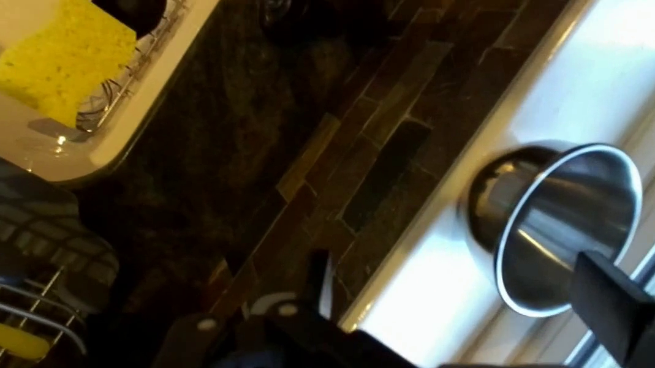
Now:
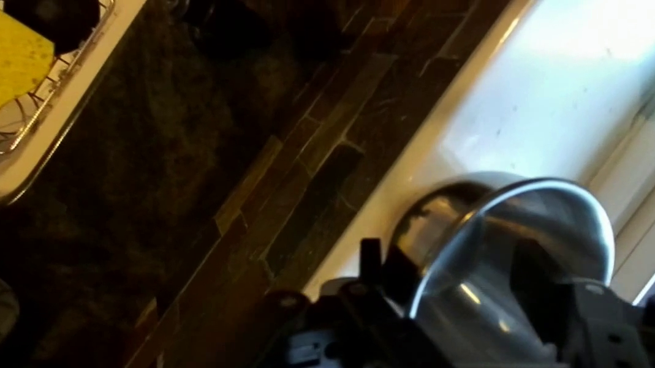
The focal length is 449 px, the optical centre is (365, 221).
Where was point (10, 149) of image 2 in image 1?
[96, 127]
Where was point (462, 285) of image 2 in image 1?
[519, 230]
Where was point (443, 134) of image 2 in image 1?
[516, 112]
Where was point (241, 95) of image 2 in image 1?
[301, 78]
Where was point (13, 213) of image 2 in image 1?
[109, 183]
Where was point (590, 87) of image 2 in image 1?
[626, 73]
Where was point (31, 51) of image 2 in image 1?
[118, 39]
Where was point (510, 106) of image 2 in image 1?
[566, 88]
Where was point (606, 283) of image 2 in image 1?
[638, 226]
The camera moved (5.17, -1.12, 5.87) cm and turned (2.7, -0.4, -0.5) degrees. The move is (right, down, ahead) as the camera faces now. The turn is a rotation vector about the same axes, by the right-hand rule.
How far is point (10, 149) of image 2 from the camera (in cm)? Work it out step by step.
Match in image 1: (96, 127)
Lens distortion: small
Without the rotation = (96, 127) rotated by (-2.7, 0.4, 0.5) degrees = (103, 147)
Parallax in x = 103 − 10 = 93 px
Pixels from centre = 103 − 365 = -262 px
Depth = (focal length × move right − pixels from centre × move ahead) ÷ parallax = (449 × 5.17 − (-262) × 5.87) ÷ 93 = (2321.33 − (-1537.94)) ÷ 93 = 3859.27 ÷ 93 = 41.5 cm
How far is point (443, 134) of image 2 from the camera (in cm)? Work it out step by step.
Match in image 1: (516, 112)
Lens distortion: small
Without the rotation = (516, 112) rotated by (-2.7, 0.4, 0.5) degrees = (519, 135)
Parallax in x = 519 − 443 = 76 px
Pixels from centre = 519 − 365 = 154 px
Depth = (focal length × move right − pixels from centre × move ahead) ÷ parallax = (449 × 5.17 − 154 × 5.87) ÷ 76 = (2321.33 − 903.98) ÷ 76 = 1417.35 ÷ 76 = 18.6 cm
